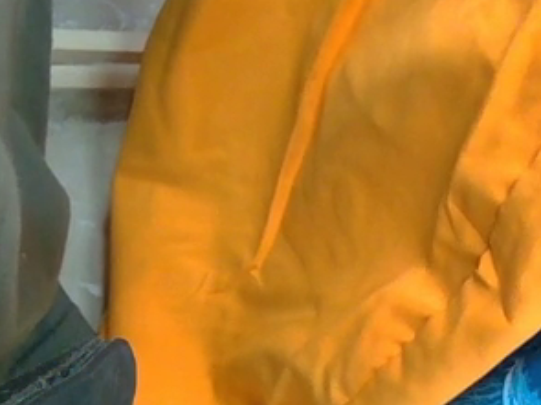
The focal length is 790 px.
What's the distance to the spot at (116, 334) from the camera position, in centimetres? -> 37.8 cm
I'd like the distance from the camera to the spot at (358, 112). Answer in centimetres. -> 28.9 cm
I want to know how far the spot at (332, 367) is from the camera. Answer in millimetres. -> 287 mm
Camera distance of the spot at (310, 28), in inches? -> 13.4 in
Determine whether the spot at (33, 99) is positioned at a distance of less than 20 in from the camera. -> yes
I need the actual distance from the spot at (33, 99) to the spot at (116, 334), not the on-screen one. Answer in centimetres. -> 13.4 cm
